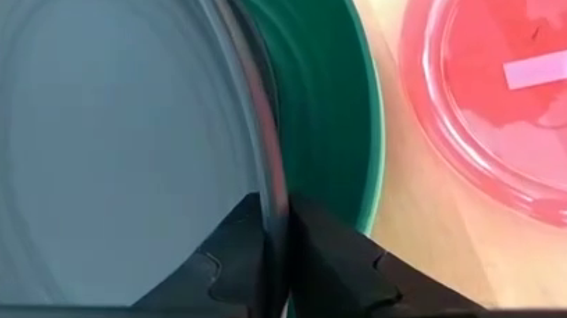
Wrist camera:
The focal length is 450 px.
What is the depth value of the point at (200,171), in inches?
It's about 4.7 inches away.
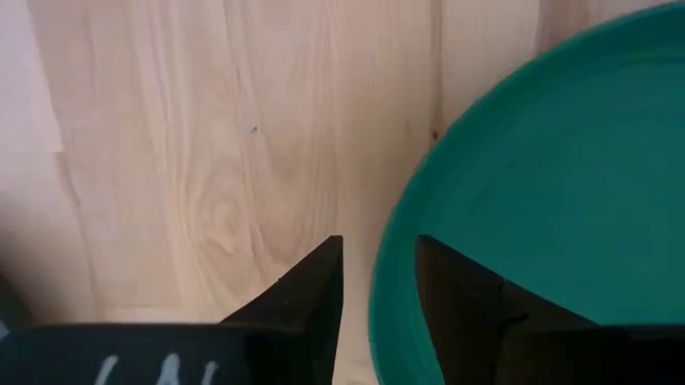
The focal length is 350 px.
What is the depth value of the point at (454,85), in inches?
It's about 6.9 inches away.
